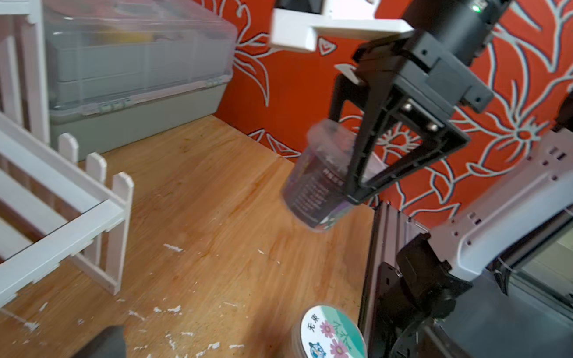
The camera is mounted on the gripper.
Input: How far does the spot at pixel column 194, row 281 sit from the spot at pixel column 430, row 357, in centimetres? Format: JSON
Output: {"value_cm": 36.8}
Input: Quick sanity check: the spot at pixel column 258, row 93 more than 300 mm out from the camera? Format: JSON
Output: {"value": true}
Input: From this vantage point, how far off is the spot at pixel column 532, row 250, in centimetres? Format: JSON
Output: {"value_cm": 69.7}
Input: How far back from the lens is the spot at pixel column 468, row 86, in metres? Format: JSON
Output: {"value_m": 0.193}
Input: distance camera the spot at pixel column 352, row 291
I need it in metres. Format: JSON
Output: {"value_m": 0.510}
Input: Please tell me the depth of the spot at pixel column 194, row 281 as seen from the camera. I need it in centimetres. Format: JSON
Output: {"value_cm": 40.6}
